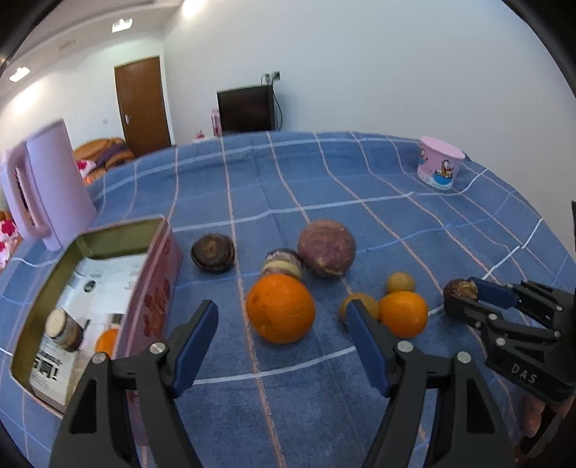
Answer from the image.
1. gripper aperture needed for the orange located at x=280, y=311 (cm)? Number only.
4.6
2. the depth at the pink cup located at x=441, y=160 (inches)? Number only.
12.3
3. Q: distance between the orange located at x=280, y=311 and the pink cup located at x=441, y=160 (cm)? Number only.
40.7
